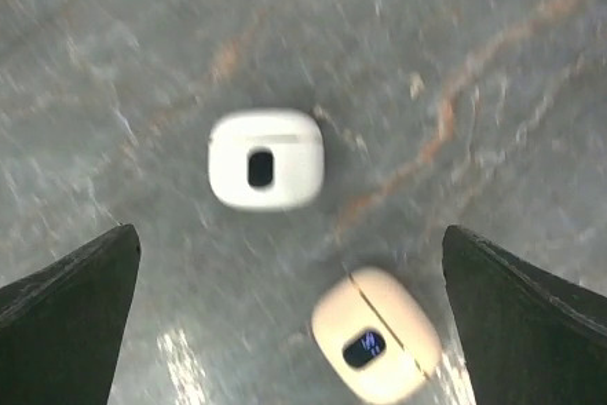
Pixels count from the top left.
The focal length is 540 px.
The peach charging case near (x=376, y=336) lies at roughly 8.7 inches from the camera.
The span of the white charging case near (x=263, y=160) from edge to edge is 2.1 inches.
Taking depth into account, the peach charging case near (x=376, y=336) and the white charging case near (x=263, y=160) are 3.5 inches apart.
